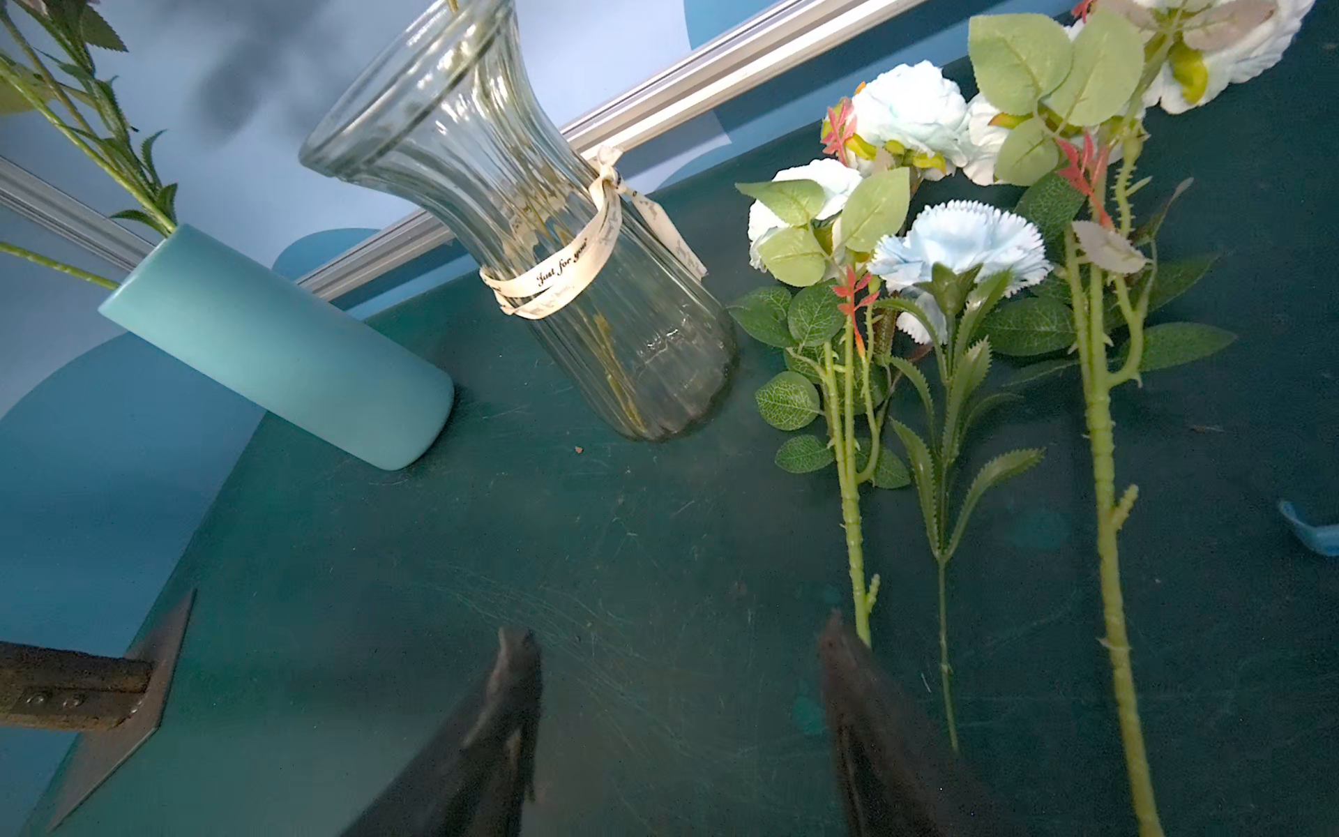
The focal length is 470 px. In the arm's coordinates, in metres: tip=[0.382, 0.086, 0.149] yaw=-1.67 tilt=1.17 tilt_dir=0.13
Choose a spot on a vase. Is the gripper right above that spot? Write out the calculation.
Vase: at (202, 300)
Spot straight below the gripper: (829, 725)
Gap right in the image ≈ -0.321 m
Gap up in the image ≈ 0.211 m
Image right, in the arm's axes = (cos(yaw), sin(yaw)) = (cos(-1.67), sin(-1.67)) = (-0.099, -0.995)
Image up, in the arm's axes = (-sin(yaw), cos(yaw)) = (0.995, -0.099)
Move = gap right · image right + gap up · image up = -0.321 · (-0.099, -0.995) + 0.211 · (0.995, -0.099) = (0.242, 0.299) m
Goal = tip + move = (0.382, 0.086) + (0.242, 0.299) = (0.624, 0.385) m
Distance to move = √(0.242² + 0.299²) = 0.385 m
Lined up (within 0.02 m)? 0.385 ≥ 0.02, so no
